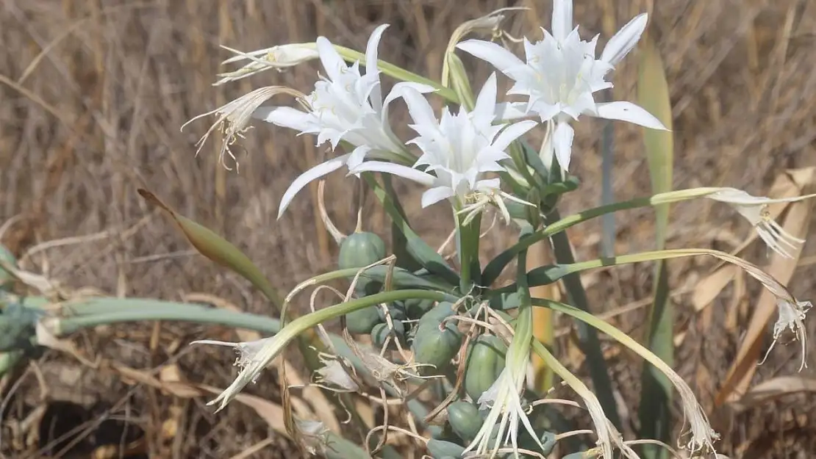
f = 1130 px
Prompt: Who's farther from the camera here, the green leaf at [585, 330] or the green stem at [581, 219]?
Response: The green leaf

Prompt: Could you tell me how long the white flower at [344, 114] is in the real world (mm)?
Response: Roughly 110 mm

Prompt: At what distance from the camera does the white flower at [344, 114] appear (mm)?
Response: Roughly 567 mm

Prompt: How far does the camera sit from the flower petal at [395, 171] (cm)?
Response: Roughly 53.3 cm

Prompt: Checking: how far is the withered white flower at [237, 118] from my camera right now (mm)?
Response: Roughly 598 mm

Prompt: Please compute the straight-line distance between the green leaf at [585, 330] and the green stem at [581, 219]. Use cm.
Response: Roughly 11.7 cm

